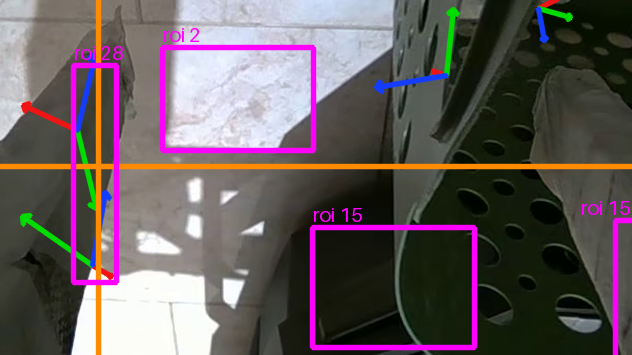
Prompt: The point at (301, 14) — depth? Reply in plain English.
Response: Along the camera's viewing axis, the point at (301, 14) is 548 mm out.

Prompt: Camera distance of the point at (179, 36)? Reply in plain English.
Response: In camera coordinates, the point at (179, 36) has a depth of 563 mm.

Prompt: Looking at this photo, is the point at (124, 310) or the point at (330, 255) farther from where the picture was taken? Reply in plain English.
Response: Between the point at (124, 310) and the point at (330, 255), the greater distance from the camera belongs to the point at (124, 310).

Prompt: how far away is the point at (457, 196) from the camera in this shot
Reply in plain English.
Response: Judging by eye, the point at (457, 196) is 360 mm from the camera.

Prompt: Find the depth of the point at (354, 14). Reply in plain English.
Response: Seen from the camera, the point at (354, 14) lies at a depth of 549 mm.

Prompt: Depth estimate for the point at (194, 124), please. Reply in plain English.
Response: From the lens, the point at (194, 124) is about 622 mm away.

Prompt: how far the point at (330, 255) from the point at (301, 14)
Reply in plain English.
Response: In the real scene, the point at (330, 255) and the point at (301, 14) are separated by 211 mm, point to point.

